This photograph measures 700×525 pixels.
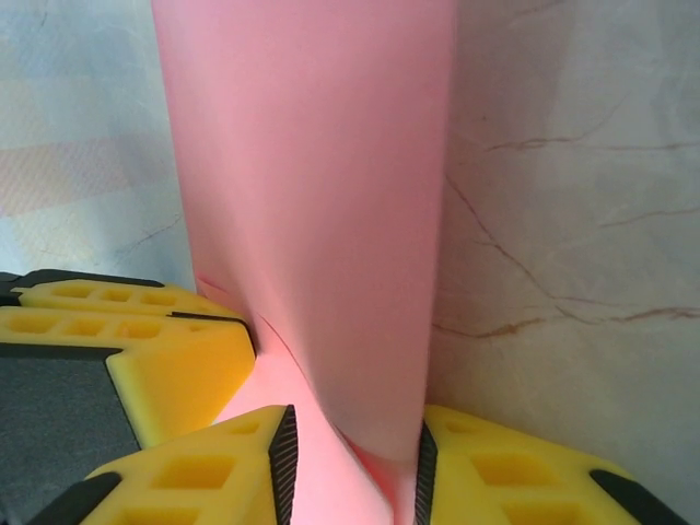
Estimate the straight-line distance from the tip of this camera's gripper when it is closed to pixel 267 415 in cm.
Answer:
2.0

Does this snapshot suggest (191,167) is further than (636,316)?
Yes

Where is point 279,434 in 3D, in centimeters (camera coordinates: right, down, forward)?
(-1.2, 3.1, 7.8)

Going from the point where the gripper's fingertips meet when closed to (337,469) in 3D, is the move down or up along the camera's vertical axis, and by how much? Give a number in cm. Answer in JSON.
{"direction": "down", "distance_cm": 2.0}

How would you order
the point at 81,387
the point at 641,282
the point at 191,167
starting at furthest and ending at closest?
the point at 191,167, the point at 81,387, the point at 641,282

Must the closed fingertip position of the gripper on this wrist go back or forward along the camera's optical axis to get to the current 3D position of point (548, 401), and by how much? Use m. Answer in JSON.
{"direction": "back", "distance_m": 0.019}

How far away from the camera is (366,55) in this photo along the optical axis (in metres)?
0.070

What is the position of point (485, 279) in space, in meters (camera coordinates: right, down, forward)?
(0.024, 0.003, 0.073)

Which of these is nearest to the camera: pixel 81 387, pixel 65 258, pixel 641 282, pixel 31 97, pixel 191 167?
pixel 641 282

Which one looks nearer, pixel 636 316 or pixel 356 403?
pixel 636 316

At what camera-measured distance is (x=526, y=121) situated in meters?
0.060

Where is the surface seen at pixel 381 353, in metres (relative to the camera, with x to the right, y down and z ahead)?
(0.008, 0.019, 0.090)

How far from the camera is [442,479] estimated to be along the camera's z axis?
6.4cm

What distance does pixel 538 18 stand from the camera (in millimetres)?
55

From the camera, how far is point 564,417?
0.238ft

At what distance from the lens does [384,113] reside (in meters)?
0.072

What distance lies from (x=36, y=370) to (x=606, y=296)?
0.107 metres

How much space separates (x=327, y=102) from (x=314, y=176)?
0.048 feet

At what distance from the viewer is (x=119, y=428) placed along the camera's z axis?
9.8 centimetres

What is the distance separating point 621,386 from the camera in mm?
65

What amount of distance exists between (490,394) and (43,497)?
0.102m

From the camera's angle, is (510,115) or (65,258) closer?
(510,115)

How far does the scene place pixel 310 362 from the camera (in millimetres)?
106

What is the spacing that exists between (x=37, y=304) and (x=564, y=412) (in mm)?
129

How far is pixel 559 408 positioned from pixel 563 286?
23mm

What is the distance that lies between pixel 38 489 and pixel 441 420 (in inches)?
3.59

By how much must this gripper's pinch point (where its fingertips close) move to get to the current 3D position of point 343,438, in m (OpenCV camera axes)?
(-0.002, 0.008, 0.013)
